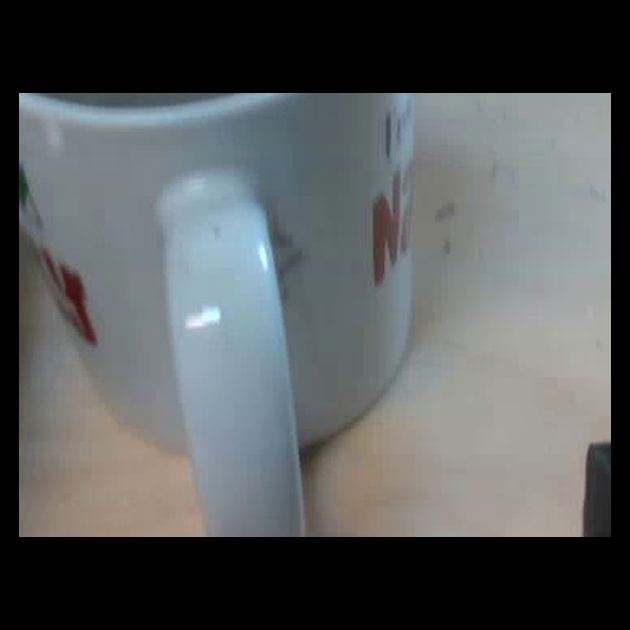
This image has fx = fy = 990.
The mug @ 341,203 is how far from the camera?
~17.2 cm
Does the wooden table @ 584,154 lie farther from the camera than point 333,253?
Yes
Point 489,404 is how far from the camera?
~22.4 cm
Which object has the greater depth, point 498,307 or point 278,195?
Point 498,307
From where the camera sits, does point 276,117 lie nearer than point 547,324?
Yes
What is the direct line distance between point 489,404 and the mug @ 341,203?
~7.4 cm
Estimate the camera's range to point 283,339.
~14.6 cm
